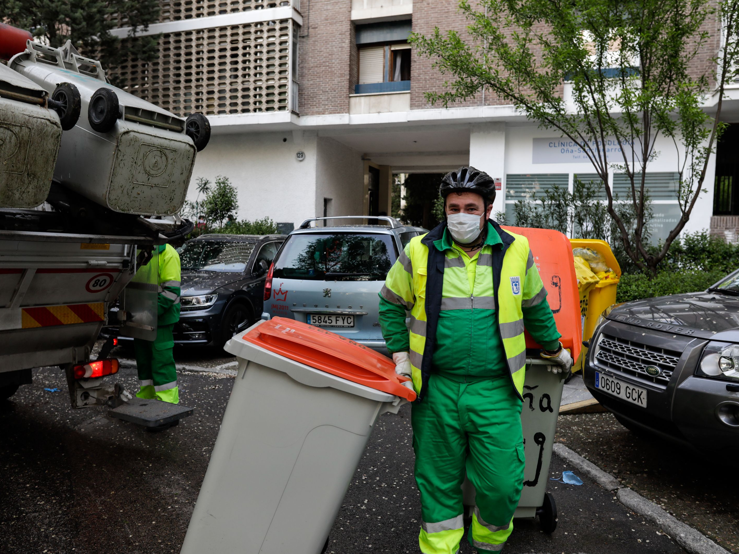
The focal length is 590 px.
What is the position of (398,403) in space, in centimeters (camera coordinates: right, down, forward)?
(11, 47, 218)

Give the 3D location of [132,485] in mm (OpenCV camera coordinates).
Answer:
(-1510, 1329, 3739)

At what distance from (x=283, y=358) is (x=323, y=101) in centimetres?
1550

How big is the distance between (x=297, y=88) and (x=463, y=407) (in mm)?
15715

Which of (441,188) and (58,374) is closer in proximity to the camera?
(441,188)

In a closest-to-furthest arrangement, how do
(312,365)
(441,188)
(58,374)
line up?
(312,365) < (441,188) < (58,374)

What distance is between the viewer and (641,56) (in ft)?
23.6

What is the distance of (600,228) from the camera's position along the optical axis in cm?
1196

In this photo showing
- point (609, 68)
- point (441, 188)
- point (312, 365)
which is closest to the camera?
point (312, 365)

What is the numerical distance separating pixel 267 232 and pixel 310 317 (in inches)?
432

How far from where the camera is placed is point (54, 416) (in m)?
4.97

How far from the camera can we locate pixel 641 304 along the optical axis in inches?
171

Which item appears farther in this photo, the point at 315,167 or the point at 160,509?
the point at 315,167

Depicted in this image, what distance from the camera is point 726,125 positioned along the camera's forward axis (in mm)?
7141

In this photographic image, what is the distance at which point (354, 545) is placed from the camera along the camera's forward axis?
3.04 meters

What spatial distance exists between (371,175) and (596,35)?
15.2 metres

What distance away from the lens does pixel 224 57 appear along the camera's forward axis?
16.9m

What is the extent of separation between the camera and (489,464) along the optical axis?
2.43 meters

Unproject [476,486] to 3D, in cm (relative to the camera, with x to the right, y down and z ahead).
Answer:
(45, 88, 247)

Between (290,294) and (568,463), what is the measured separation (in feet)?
9.89

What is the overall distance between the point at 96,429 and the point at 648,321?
4214 millimetres

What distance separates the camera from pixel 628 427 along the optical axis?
159 inches

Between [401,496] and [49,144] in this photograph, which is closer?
[49,144]
